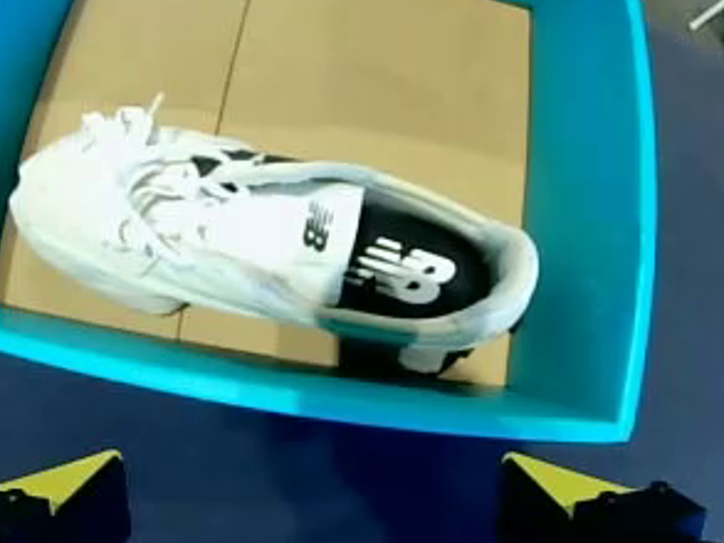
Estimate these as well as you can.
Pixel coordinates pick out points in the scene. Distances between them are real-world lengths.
Report the point-to-point distance between pixel x=317, y=534 and pixel x=11, y=13. roughly 39.7 cm
Guess how far pixel x=594, y=433 is from the lens. roughly 19.0 cm
How far is pixel x=581, y=25 from where the picture was taken? roughly 26.9 cm
Can you tell if pixel x=581, y=450 is closer to the camera than pixel x=11, y=13? Write 1 for yes and 0 for no. 0
Pixel x=102, y=428 and pixel x=581, y=25: distance? roughly 39.3 cm
Estimate the camera's range to pixel x=216, y=250. roughly 22.2 cm
